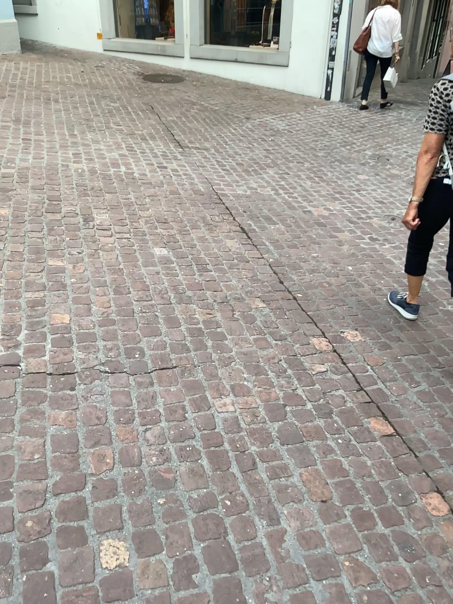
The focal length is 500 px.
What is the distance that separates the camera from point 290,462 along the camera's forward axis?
1857mm

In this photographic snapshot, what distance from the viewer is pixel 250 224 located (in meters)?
3.76

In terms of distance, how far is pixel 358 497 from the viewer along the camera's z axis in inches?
69.6

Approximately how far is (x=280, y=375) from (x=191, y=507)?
818 mm

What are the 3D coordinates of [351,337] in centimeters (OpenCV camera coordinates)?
(66, 22, 263)

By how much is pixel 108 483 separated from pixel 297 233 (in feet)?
8.22

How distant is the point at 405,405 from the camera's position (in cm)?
223

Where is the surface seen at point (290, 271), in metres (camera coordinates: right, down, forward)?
(0.41, -0.15, 3.19)

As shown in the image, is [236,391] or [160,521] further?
[236,391]

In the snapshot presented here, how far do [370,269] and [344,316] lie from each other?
706mm

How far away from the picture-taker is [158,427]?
192 centimetres

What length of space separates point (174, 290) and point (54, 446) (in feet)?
3.96

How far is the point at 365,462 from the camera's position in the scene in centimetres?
191

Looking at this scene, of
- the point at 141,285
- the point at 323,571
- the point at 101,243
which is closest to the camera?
the point at 323,571

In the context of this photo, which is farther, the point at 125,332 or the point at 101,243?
the point at 101,243

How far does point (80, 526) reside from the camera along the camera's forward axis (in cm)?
152

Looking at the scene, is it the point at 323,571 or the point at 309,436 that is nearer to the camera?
the point at 323,571

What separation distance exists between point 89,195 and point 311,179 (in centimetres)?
217

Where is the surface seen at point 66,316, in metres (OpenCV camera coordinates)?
(-0.77, 0.10, 2.43)

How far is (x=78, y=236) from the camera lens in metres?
3.17

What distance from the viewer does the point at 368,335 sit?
2.67 meters

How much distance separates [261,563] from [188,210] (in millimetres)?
2747

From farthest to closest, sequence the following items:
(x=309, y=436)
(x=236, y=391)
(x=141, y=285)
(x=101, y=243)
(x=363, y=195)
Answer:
(x=363, y=195) → (x=101, y=243) → (x=141, y=285) → (x=236, y=391) → (x=309, y=436)
